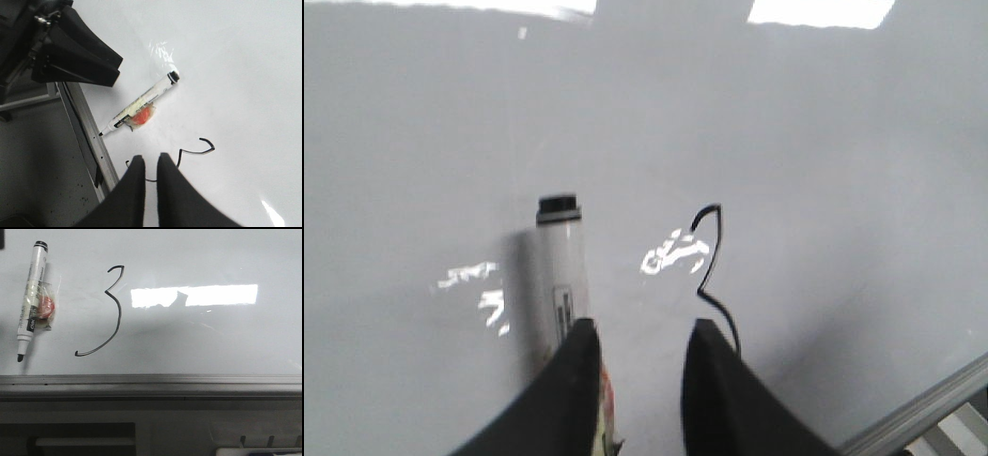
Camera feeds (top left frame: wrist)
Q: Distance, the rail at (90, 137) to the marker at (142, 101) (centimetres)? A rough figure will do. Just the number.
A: 11
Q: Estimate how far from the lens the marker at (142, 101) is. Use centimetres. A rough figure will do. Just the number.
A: 29
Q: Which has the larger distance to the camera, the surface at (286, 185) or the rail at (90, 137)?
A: rail at (90, 137)
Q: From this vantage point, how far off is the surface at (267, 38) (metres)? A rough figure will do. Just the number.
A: 0.26
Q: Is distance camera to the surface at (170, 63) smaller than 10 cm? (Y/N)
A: N
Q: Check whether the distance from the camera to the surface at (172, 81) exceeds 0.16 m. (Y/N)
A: Y
